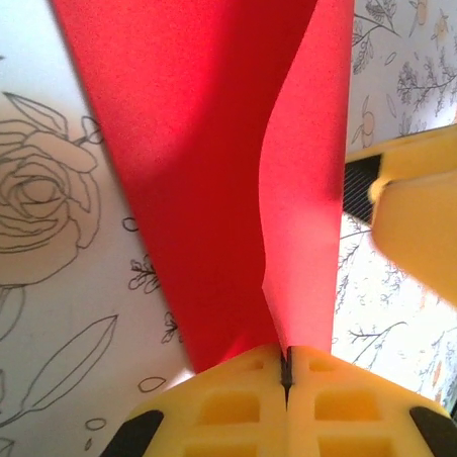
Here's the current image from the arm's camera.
Does the red paper sheet @ x=215, y=78 lie left or right of the jaws? Use a full sentence.
Answer: Measured against the claw, the red paper sheet @ x=215, y=78 lies left.
I want to know how far the red paper sheet @ x=215, y=78 is from the camera. Roughly is fine. Use a full sentence.
Answer: Along the camera's viewing axis, the red paper sheet @ x=215, y=78 is 3 inches out.
